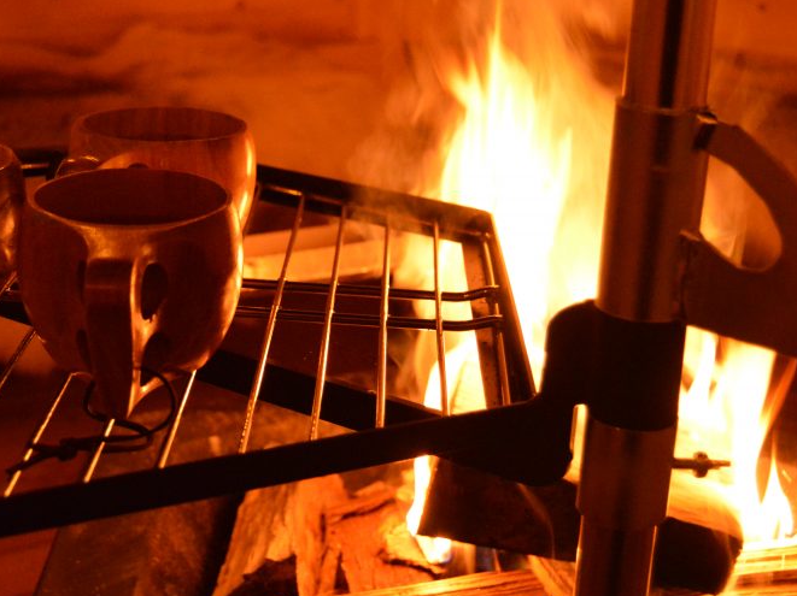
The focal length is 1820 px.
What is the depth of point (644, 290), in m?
0.731
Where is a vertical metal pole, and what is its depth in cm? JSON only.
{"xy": [640, 293], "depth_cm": 73.2}
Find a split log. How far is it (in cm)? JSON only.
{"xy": [556, 524], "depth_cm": 108.7}
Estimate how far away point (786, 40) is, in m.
1.554
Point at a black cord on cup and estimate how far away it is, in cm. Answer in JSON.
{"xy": [109, 441], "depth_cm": 72.6}
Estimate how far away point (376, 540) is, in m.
1.197
